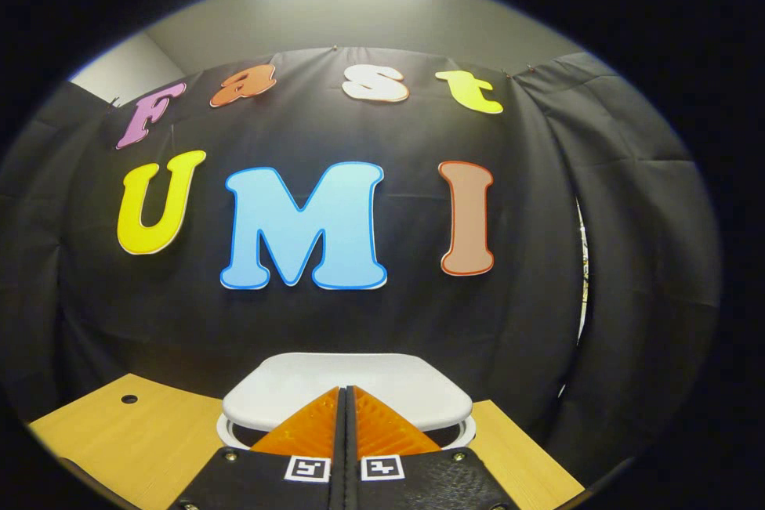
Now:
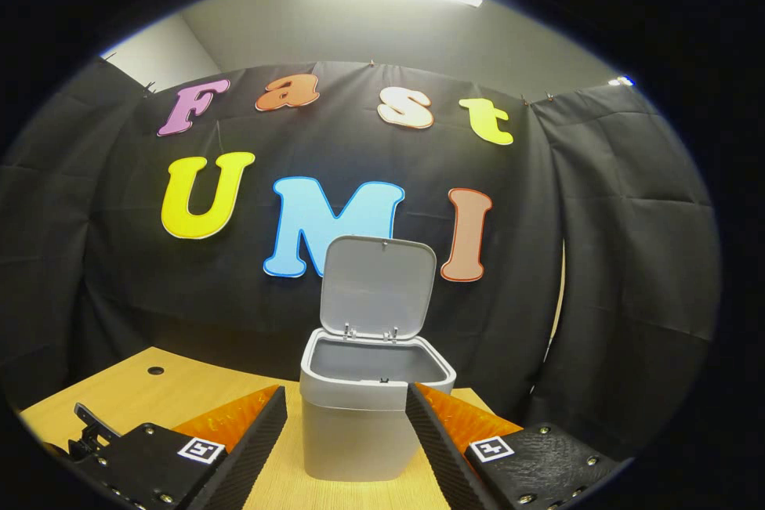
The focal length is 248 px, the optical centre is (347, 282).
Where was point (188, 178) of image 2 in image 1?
[141, 187]
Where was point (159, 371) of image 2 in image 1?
[133, 400]
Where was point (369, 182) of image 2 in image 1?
[338, 164]
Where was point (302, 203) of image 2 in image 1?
[259, 198]
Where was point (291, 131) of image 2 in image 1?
[247, 122]
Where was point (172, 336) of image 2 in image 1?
[147, 362]
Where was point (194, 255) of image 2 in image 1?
[153, 271]
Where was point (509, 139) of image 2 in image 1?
[497, 107]
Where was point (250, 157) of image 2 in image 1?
[201, 156]
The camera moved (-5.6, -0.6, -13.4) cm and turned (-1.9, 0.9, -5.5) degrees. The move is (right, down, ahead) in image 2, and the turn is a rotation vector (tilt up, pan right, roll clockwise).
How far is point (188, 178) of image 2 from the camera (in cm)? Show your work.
Same point in image 1: (141, 187)
Lens distortion: too large to triangulate
Depth by eye ≈ 56.4 cm
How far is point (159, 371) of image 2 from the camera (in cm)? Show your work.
Same point in image 1: (133, 400)
Lens distortion: too large to triangulate
Depth by eye ≈ 53.0 cm
